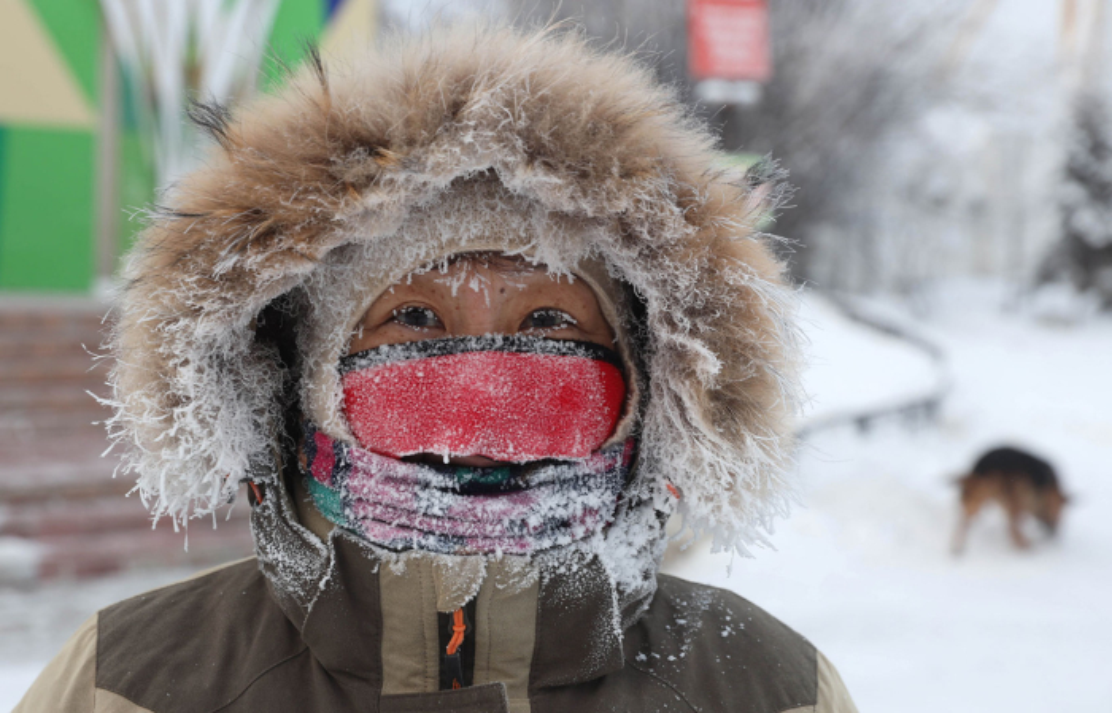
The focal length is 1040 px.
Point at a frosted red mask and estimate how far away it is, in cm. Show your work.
Position in the image: (483, 399)
Edge pixels: (343, 399), (623, 399)
Span in the image = 623 - 343 = 280 px
Real span ≈ 15.5 cm
Distance = focal length · real span / span in the image = 1040 · 15.5 / 280 = 57.6 cm
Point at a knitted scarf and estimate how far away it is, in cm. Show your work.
Position in the image: (464, 497)
Edge pixels: (308, 491), (617, 504)
Span in the image = √((617 - 308)² + (504 - 491)²) = 309 px
Real span ≈ 16.6 cm
Distance = focal length · real span / span in the image = 1040 · 16.6 / 309 = 55.9 cm
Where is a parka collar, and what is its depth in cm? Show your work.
Position in the image: (356, 604)
Edge pixels: (261, 569), (620, 635)
Span in the image = √((620 - 261)² + (635 - 569)²) = 365 px
Real span ≈ 19.1 cm
Distance = focal length · real span / span in the image = 1040 · 19.1 / 365 = 54.4 cm
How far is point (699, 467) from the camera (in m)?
0.603
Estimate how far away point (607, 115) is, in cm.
57.5
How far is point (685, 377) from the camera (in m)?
0.597
